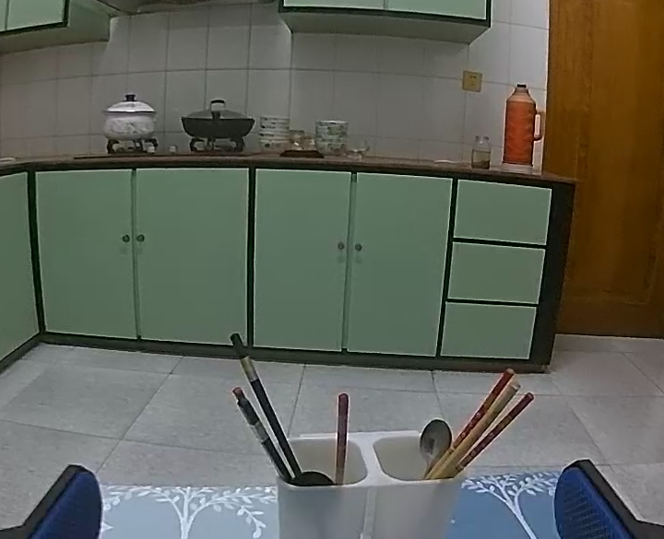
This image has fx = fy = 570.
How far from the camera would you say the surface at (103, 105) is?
~251.8 cm
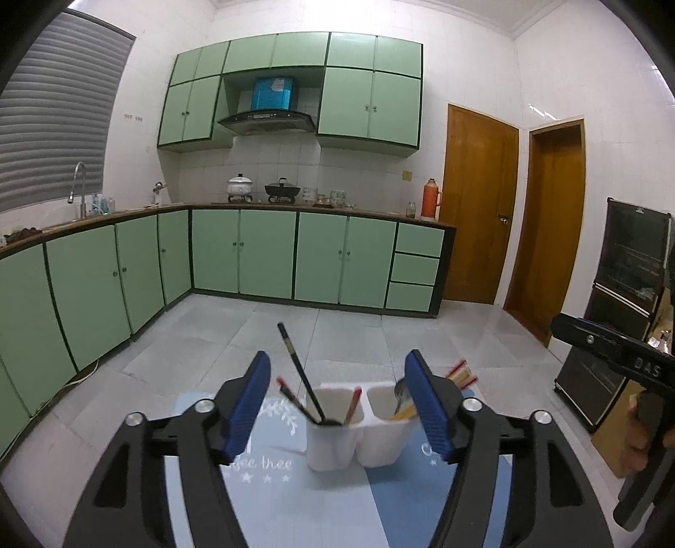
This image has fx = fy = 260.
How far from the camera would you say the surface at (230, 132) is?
~201.2 cm
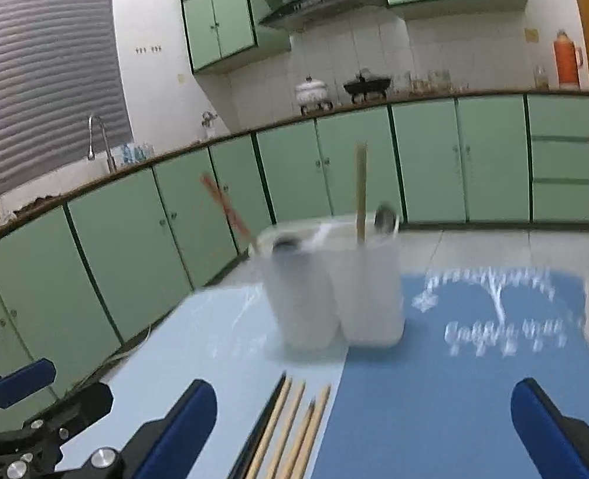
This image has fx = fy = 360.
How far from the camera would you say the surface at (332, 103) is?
~235.4 cm
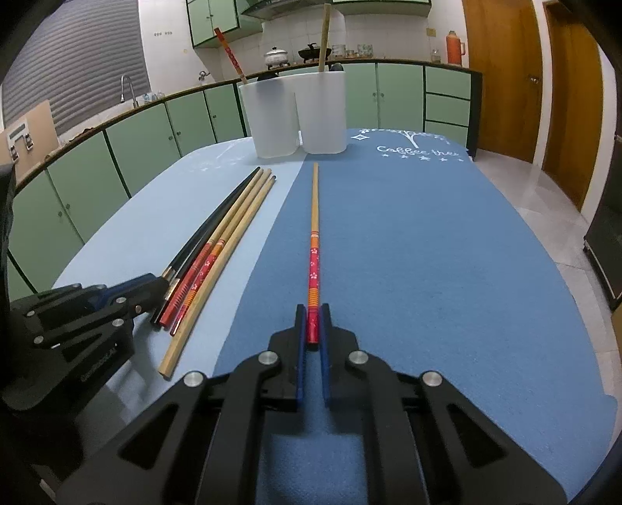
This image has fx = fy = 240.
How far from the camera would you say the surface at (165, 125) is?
~123.6 cm
